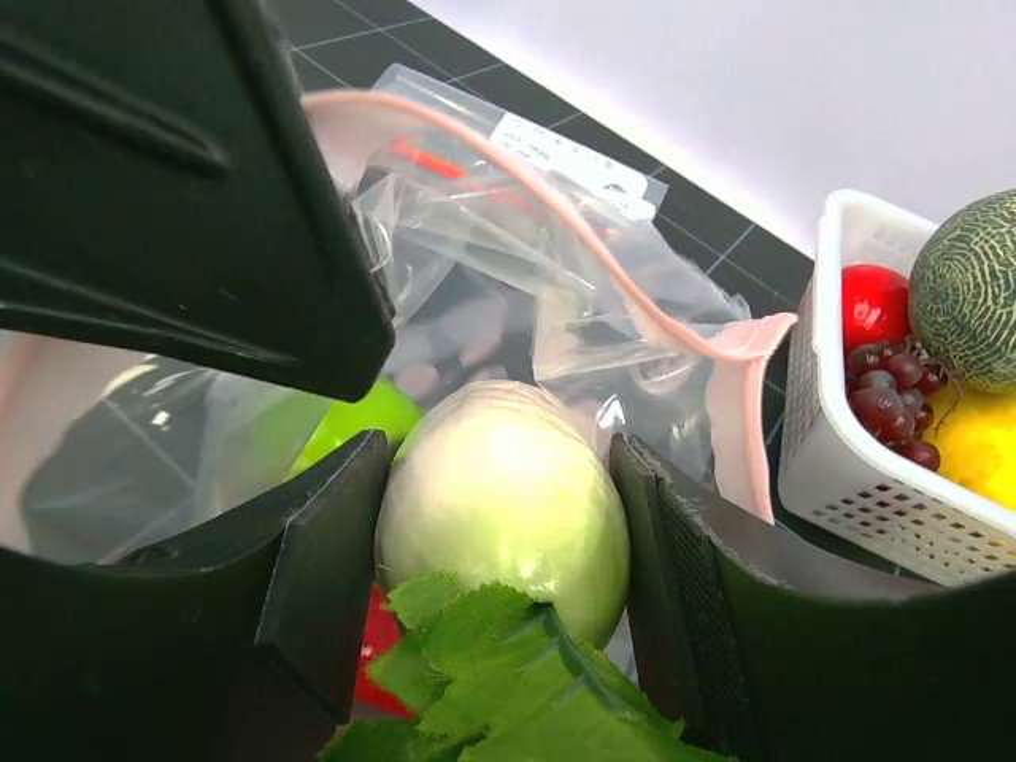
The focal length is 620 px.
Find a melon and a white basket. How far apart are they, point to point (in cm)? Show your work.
Melon: pixel (964, 269), depth: about 33.9 cm
White basket: pixel (845, 483), depth: about 32.2 cm
Gap across the image: about 13.8 cm
Depth gap = 33.9 - 32.2 = 1.7 cm
Straight-line distance = sqrt(gap across the image^2 + depth gap^2) = sqrt(13.8^2 + 1.7^2) = 13.9 cm
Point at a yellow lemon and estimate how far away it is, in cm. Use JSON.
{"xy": [975, 435], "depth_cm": 37.6}
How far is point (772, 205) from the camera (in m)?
0.592
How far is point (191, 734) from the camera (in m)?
0.065
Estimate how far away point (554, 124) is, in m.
0.602
